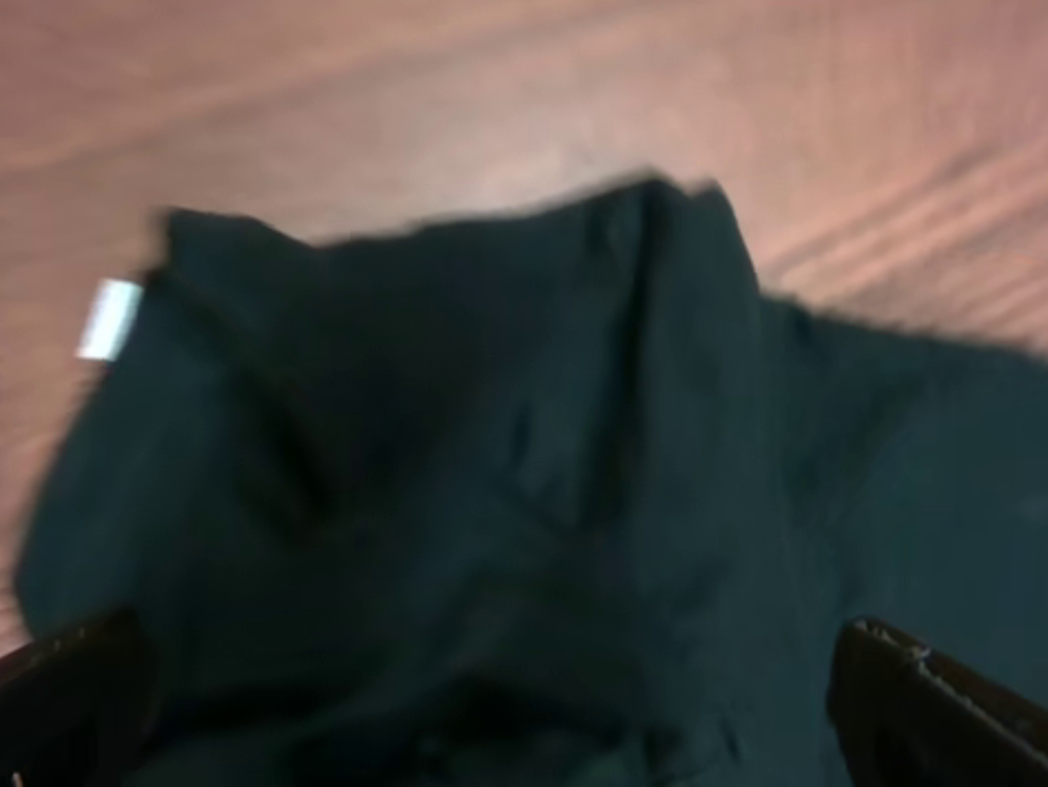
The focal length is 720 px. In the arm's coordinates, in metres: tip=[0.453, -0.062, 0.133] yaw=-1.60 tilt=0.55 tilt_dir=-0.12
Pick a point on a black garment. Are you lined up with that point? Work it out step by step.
Black garment: pixel (495, 488)
Spot straight below the gripper: (466, 536)
Error right in the image ~ 0.010 m
Error up in the image ~ 0.014 m
Image right, in the arm's axes = (cos(yaw), sin(yaw)) = (cos(-1.60), sin(-1.60)) = (-0.029, -1.000)
Image up, in the arm's axes = (-sin(yaw), cos(yaw)) = (1.000, -0.029)
Move = error right * image right + error up * image up = 0.010 * (-0.029, -1.000) + 0.014 * (1.000, -0.029) = (0.014, -0.010) m
Target = tip + move = (0.453, -0.062) + (0.014, -0.010) = (0.467, -0.072) m
Distance to move = sqrt(0.014**2 + (-0.010)**2) = 0.017 m
Lined up (within 0.02 m)? 0.017 < 0.02, so yes
